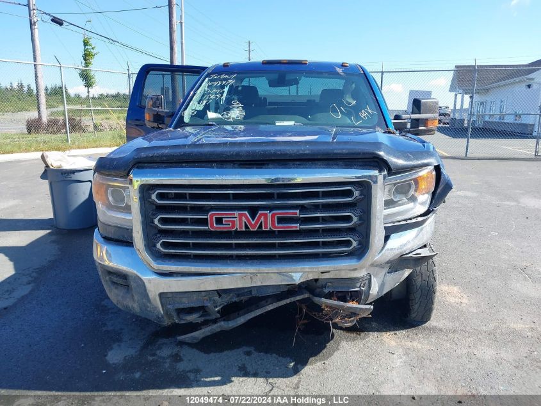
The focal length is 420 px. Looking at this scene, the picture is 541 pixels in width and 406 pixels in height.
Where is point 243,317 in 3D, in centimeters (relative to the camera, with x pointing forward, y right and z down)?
(258, -16, 69)

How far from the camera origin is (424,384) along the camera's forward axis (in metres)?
2.59

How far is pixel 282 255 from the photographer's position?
2.44 meters

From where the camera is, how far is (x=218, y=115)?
3691 mm

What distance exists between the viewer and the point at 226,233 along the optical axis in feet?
7.93

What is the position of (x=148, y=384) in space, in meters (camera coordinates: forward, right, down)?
(2.61, -0.75, 1.12)

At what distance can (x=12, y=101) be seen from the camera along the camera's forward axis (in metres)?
15.6

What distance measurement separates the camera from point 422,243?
264cm

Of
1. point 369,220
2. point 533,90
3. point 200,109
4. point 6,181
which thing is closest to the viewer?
point 369,220

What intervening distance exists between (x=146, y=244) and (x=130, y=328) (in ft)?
3.90

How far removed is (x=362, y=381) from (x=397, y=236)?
938 mm

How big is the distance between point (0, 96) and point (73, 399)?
15.3 metres

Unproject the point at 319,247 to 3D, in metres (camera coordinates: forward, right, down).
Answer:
(2.43, 0.28, 0.25)

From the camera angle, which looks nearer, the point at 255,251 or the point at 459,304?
the point at 255,251

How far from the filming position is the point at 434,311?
3.49 metres

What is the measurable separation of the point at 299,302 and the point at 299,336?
45 centimetres

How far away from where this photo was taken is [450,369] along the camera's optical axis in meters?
2.74

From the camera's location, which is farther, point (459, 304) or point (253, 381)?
point (459, 304)

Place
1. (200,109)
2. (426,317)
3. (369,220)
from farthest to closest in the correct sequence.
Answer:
(200,109) > (426,317) > (369,220)

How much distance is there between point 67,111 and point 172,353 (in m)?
14.3

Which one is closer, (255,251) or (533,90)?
(255,251)

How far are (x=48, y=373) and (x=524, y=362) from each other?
10.2ft

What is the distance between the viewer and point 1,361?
2.85 meters
